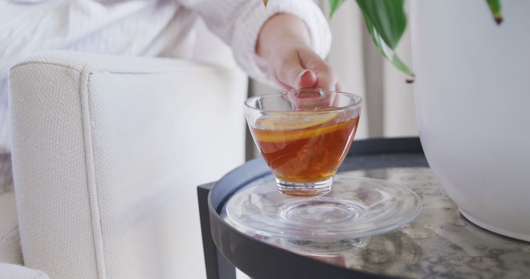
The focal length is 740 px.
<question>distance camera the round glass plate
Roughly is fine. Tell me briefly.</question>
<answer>About 54 cm.</answer>
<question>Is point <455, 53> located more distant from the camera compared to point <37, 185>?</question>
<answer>No.</answer>
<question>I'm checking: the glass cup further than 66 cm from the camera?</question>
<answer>No.</answer>
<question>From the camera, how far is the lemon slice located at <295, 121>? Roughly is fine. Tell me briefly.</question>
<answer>The depth is 52 cm.</answer>
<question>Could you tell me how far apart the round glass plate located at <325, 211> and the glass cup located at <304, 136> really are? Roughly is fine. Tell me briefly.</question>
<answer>I'd say 6 cm.</answer>
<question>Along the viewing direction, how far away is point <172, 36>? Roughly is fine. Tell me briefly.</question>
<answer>It's about 81 cm away.</answer>
